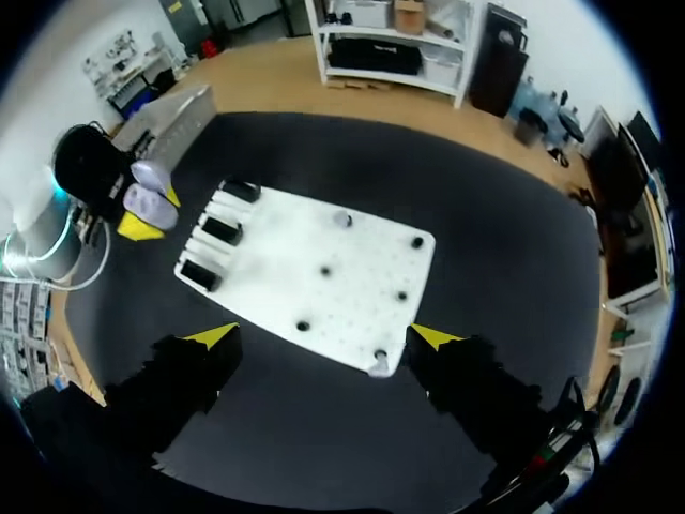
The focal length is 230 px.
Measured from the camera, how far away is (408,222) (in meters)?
0.252

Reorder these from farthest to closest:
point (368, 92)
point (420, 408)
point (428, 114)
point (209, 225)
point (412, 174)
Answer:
1. point (368, 92)
2. point (428, 114)
3. point (412, 174)
4. point (209, 225)
5. point (420, 408)

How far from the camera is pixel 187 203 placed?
310 millimetres

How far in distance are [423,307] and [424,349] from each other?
14.4 centimetres

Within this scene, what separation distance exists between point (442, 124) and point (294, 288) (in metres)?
1.666

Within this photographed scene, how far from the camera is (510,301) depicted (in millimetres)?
201

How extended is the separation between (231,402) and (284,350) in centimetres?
9.8

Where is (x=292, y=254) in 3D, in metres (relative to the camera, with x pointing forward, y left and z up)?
(0.247, 0.041, -0.005)

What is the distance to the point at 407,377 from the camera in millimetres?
193

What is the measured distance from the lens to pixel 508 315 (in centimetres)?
19.5

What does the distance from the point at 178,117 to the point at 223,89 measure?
95.28 inches

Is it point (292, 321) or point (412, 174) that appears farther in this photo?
point (412, 174)

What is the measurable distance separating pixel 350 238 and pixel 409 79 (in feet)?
6.107

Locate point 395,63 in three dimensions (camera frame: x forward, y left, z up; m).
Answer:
(1.303, -0.525, 1.488)

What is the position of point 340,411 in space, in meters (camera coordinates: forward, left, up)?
(0.189, -0.011, -0.166)

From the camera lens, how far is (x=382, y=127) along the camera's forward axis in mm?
315

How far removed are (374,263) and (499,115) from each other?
2.180 meters

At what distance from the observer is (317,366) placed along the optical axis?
8.21 inches

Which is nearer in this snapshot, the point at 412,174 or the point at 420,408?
the point at 420,408

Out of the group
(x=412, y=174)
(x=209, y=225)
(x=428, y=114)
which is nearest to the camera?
(x=209, y=225)

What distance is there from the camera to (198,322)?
0.238 m

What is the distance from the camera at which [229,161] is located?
0.330 m

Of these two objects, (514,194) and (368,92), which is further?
(368,92)
